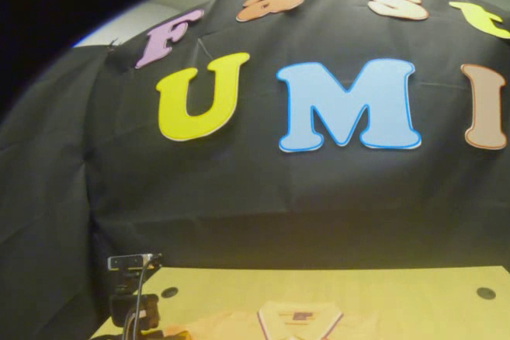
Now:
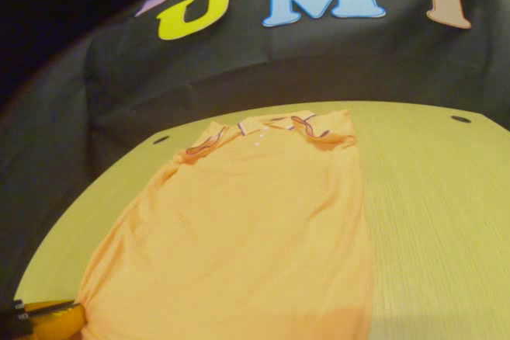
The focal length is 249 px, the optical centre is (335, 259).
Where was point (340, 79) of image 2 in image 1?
[363, 241]
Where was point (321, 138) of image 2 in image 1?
out of view
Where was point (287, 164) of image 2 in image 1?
out of view
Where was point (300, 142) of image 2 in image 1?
out of view
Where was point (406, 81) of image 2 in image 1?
[431, 241]
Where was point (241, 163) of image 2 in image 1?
out of view
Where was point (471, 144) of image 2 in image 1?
out of view
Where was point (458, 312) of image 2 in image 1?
out of view
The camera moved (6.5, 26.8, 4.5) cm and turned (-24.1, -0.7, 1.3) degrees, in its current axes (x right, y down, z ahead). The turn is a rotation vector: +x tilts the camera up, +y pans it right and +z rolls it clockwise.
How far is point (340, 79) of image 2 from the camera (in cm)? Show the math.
Match in image 1: (363, 241)
Lens distortion: too large to triangulate
Estimated depth ≈ 54.1 cm
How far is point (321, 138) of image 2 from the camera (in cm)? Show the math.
Match in image 1: out of view, so can't triangulate
Estimated depth ≈ 32.8 cm
